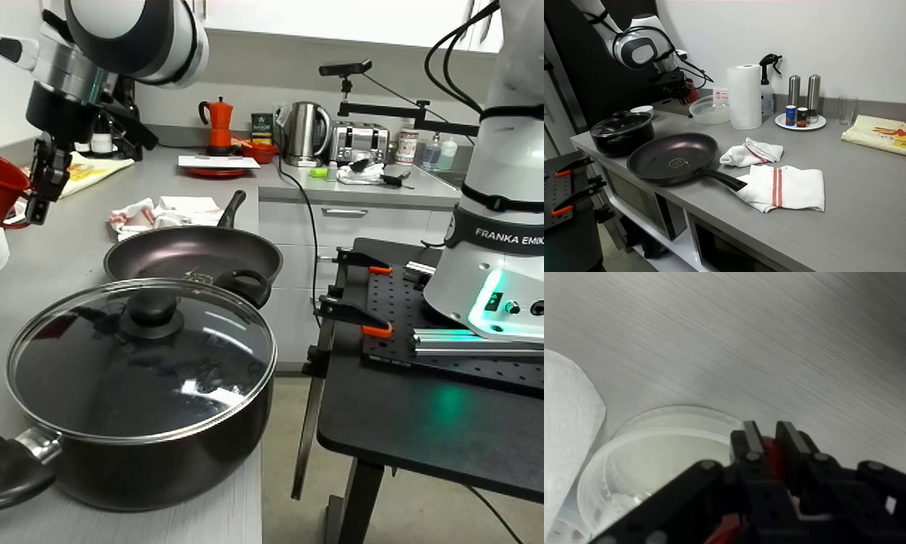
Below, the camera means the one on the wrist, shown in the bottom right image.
How long would a straight line from the point at (816, 377) to the cup at pixel (668, 454) be? In meters, please.
0.209 m
In this picture, how far from the camera is the cup at pixel (668, 454)? In meters, please.
0.413 m
How far is it from the point at (545, 440) over to the point at (631, 300)? In meters, please.
0.152 m
Kindly provide the distance between the point at (617, 420) and the point at (574, 425). In meters, please.
0.085 m
i need the depth for the point at (617, 420)
In meters, please.
0.400 m
Say the depth of the point at (574, 425). In meters, please.
0.317 m
The point at (631, 300): how much farther than the point at (781, 499)? In meters, please.
0.195 m
